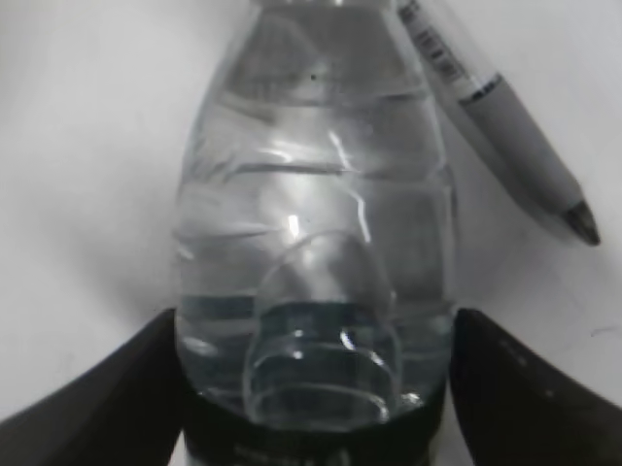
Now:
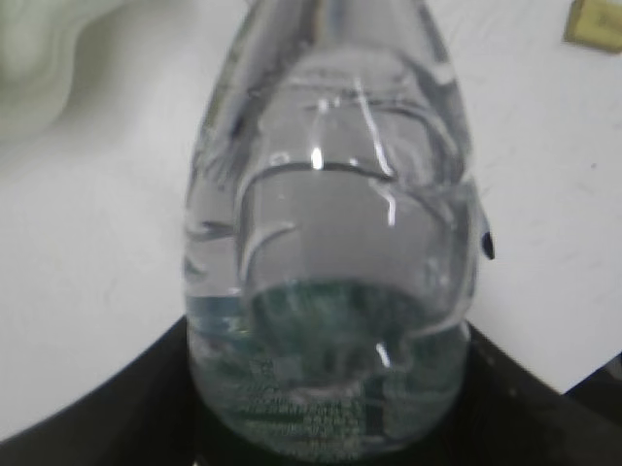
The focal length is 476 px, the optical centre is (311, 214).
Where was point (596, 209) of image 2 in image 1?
out of view
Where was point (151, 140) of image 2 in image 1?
[75, 109]
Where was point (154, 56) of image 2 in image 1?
out of view
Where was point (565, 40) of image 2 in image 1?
out of view
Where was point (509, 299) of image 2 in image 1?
out of view
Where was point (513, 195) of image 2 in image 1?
out of view
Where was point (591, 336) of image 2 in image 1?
out of view
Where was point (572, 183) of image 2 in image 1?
out of view
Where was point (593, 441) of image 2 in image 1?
on the gripper
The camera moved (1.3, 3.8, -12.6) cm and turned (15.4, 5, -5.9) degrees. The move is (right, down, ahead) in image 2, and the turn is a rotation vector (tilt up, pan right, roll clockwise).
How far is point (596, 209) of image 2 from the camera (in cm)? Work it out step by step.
Match in image 1: out of view, so can't triangulate
Estimated depth ≈ 27.1 cm
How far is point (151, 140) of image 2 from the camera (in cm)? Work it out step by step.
Match in image 1: (75, 109)
Lens distortion: small
Without the rotation = (75, 109) rotated by (-15.4, -5, 5.9) degrees = (35, 210)
Parallax in x = 35 - 151 = -116 px
Pixels from centre = 35 - 311 = -276 px
Depth = (focal length · move right - pixels from centre · move ahead) / parallax = (476 · 1.3 - (-276) · (-12.6)) / (-116) = (618.8 - 3477.6) / (-116) = -2858.8 / (-116) = 24.6 cm
